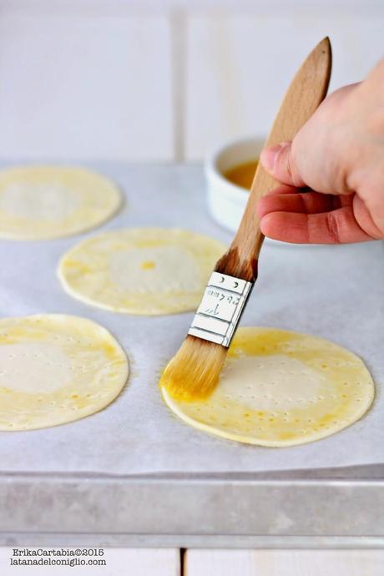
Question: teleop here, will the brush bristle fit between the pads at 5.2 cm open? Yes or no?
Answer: yes

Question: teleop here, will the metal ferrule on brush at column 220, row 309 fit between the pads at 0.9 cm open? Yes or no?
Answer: no

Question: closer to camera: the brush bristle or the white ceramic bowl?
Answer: the brush bristle

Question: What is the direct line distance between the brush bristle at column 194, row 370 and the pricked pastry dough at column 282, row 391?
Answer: around 4.7 cm

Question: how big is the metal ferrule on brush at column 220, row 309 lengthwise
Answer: around 3.5 cm

